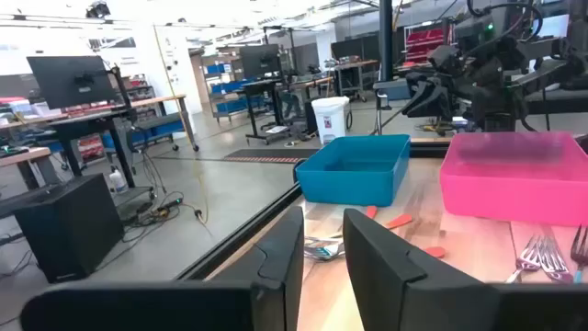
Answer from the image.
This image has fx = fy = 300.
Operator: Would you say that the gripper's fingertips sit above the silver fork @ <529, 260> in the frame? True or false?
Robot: true
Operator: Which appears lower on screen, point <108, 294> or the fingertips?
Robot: point <108, 294>
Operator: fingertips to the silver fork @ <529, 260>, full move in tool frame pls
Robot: 25.8cm right, 16.0cm down, 18.7cm forward
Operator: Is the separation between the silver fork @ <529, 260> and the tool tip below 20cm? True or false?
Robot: false
